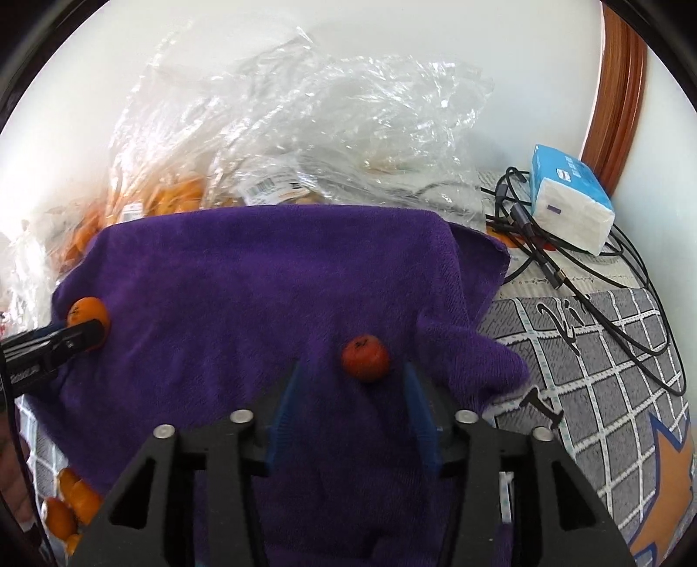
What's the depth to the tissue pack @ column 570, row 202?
17.7 cm
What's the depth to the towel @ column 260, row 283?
17.4 cm
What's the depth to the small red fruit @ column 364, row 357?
12.2 cm
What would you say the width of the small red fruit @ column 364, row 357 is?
2.2 cm
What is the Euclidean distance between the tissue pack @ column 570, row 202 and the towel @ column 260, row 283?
27.6 cm
